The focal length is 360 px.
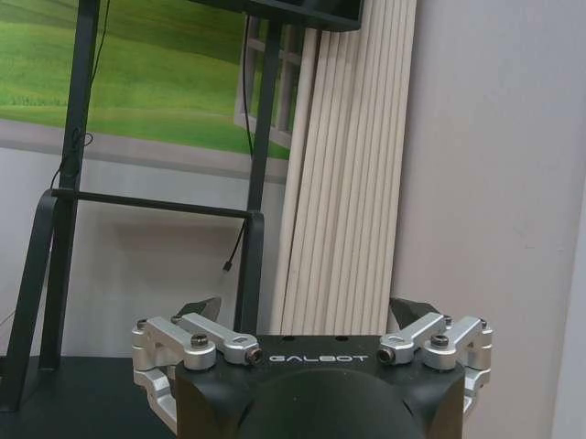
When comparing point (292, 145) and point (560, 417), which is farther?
point (292, 145)

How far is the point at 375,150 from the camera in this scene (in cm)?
113.3

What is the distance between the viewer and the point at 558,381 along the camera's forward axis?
60.9cm

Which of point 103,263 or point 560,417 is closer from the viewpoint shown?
point 560,417

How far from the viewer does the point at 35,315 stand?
0.82 metres

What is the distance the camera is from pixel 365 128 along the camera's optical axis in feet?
3.69

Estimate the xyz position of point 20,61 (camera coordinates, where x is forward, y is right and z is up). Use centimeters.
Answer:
(106.1, -79.7, 47.8)

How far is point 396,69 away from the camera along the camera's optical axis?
114.5 centimetres

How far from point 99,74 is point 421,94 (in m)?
1.01

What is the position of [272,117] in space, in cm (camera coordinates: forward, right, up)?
(121.1, -5.3, 35.3)

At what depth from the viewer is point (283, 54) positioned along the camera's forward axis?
1202 mm

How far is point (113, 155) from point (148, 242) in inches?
11.61

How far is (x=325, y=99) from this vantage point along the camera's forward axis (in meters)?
1.10

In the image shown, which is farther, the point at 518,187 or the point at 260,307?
the point at 260,307

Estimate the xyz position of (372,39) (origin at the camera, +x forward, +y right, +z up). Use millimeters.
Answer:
(1128, 267, 578)

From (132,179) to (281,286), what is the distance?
0.58m

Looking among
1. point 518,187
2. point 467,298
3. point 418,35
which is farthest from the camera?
point 418,35

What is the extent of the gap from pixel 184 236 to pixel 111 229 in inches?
8.88

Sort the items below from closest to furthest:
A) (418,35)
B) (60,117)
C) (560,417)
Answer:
(560,417)
(60,117)
(418,35)

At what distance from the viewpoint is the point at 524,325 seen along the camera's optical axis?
690mm

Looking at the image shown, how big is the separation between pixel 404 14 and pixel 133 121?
0.94m

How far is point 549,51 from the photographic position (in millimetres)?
704

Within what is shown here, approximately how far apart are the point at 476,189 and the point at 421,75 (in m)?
0.49
